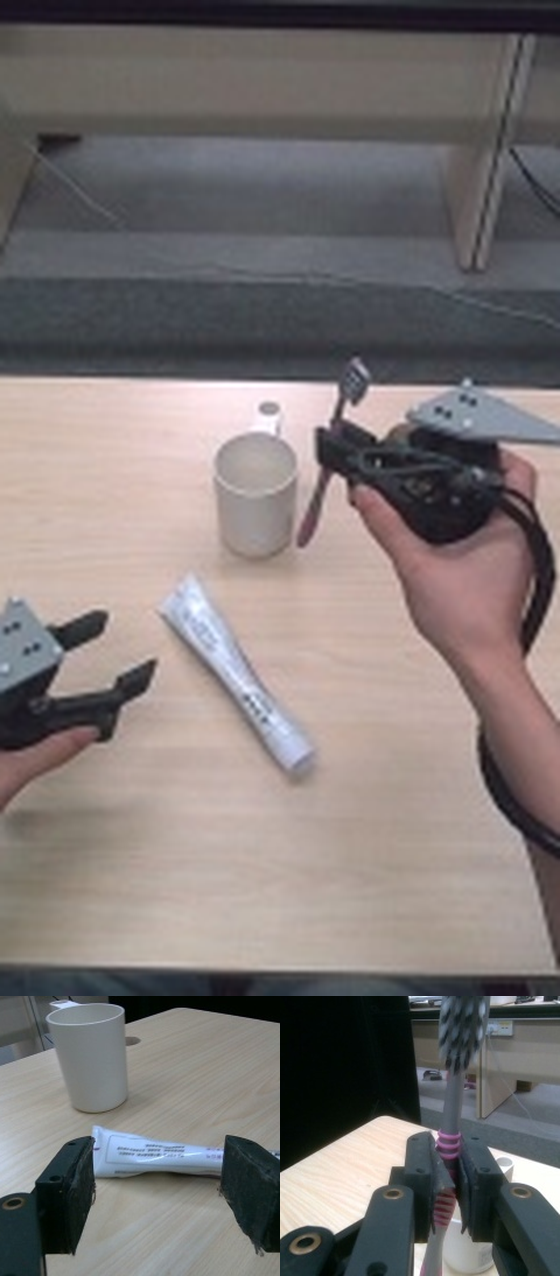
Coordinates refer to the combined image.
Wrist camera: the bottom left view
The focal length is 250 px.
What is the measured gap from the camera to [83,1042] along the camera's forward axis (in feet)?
0.740

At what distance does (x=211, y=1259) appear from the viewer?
0.506 feet

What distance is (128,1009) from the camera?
137.0cm

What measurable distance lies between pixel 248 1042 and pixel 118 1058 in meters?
0.275

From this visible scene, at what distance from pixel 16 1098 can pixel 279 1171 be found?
0.321 meters

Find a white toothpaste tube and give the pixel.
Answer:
(217, 1157)

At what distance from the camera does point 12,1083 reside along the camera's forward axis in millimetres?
353

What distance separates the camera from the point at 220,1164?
0.178m

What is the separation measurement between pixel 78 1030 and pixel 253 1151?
0.189 m

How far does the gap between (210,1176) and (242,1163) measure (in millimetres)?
118

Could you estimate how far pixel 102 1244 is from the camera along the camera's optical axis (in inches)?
6.51

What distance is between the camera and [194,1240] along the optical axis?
0.537 ft

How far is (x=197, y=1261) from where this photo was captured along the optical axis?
0.505ft

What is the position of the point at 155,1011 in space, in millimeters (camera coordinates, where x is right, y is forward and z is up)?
(80, 1288, 636)

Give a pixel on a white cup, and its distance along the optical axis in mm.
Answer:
(90, 1055), 235 mm

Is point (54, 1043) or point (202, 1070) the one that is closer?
point (54, 1043)

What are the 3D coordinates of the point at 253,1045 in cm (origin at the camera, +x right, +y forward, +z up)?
(18.4, 40.9, 14.7)

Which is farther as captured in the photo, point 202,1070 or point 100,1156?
point 202,1070
